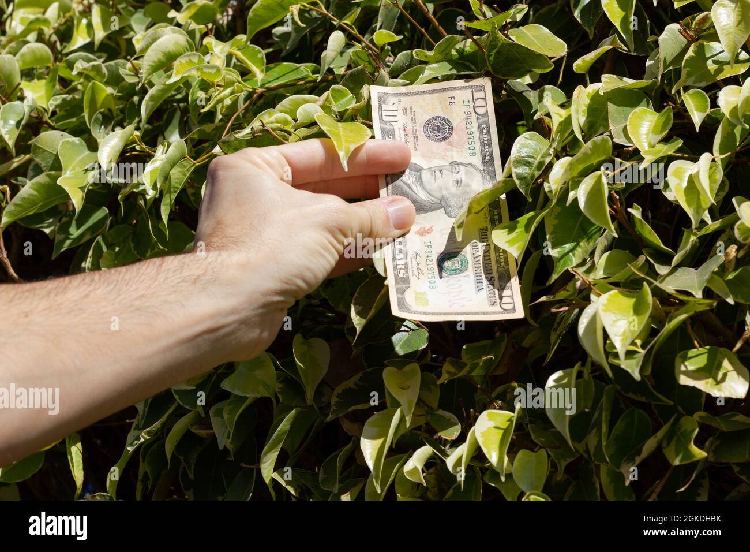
### What is the longest measurement of the banknote?
15.6 centimetres.

### Tell me how far into the scene the green leaf at <275, 447> sits, measured from the camera.
65.0 centimetres.

### How far is the banknote from where the picture was taken?
67.2 centimetres.

